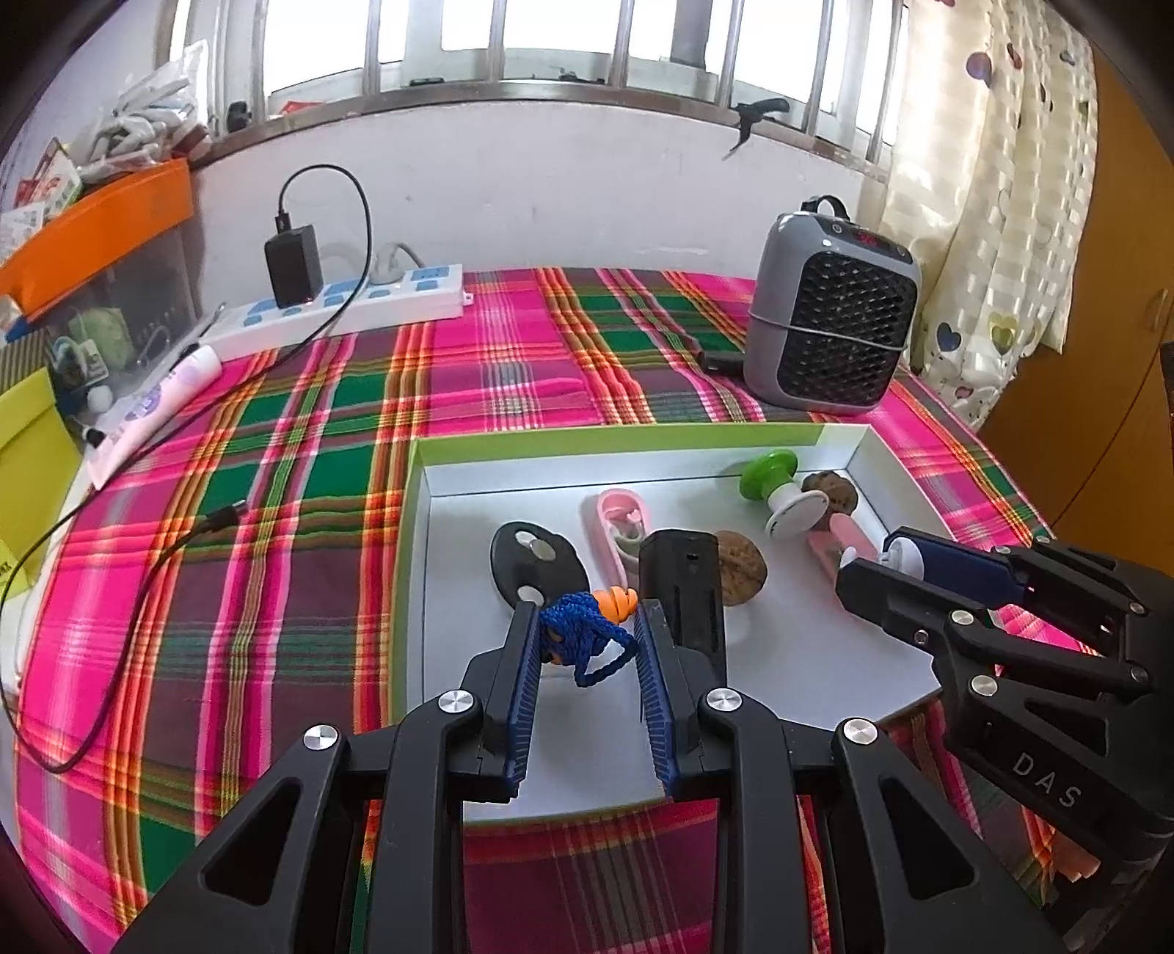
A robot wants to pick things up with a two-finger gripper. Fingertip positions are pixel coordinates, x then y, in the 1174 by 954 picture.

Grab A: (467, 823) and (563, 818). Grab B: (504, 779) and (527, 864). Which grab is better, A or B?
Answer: B

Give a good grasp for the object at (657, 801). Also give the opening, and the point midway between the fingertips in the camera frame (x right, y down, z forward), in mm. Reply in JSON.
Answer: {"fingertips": [[565, 779], [577, 853]], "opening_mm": 26, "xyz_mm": [-5, 98, 115]}

